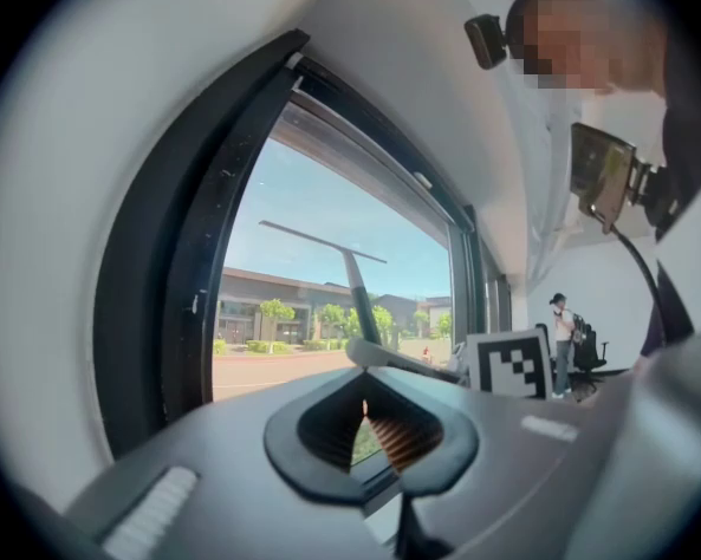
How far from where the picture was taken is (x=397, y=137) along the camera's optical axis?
332 millimetres

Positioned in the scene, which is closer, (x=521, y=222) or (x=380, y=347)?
(x=380, y=347)

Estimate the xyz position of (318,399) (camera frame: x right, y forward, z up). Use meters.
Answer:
(-0.014, 0.069, -0.052)

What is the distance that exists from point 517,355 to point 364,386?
112mm

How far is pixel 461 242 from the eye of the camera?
26.35 inches

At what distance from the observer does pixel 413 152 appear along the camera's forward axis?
36.9 cm

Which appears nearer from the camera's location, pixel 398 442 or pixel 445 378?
pixel 398 442

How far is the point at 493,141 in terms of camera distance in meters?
0.37

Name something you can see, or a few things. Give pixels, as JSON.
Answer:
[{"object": "squeegee", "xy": [351, 265]}]

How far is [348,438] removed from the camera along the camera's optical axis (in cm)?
7.9

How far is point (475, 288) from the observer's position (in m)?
0.61

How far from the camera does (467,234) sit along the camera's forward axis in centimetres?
66.5

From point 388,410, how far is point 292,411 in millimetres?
49

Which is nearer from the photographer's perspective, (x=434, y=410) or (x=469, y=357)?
(x=434, y=410)

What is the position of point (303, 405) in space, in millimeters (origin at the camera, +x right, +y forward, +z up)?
(-20, 64, -52)

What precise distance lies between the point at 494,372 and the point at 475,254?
700 mm

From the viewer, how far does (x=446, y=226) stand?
2.353 feet

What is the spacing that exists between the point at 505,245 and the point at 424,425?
4.606 ft
